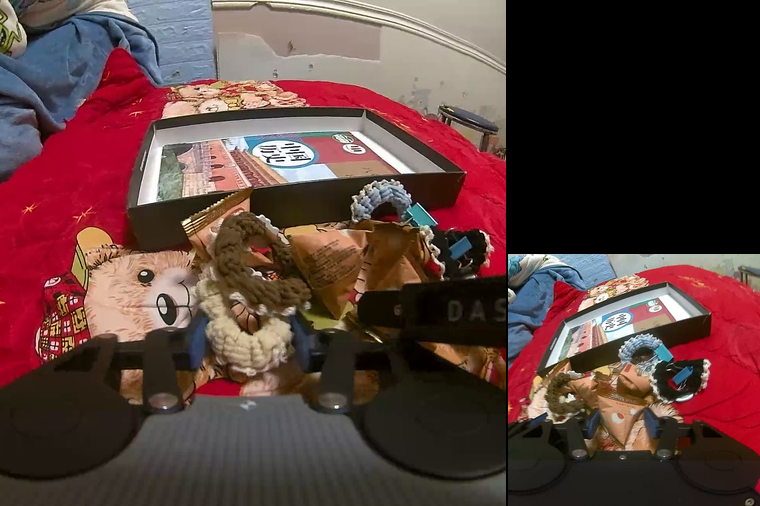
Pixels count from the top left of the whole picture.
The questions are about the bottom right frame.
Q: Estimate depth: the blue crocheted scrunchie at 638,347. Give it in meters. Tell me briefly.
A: 0.200 m or so.
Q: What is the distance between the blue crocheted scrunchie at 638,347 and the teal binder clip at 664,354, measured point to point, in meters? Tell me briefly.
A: approx 0.037 m
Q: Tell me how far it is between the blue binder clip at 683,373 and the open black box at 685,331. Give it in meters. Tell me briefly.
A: My estimate is 0.078 m.
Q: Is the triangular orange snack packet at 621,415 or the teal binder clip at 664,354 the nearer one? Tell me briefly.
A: The triangular orange snack packet is closer to the camera.
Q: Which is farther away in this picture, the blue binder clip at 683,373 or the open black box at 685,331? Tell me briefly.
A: The more distant is the open black box.
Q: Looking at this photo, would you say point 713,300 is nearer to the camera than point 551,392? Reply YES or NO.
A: NO
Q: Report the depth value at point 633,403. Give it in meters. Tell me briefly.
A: Looks like 0.139 m.
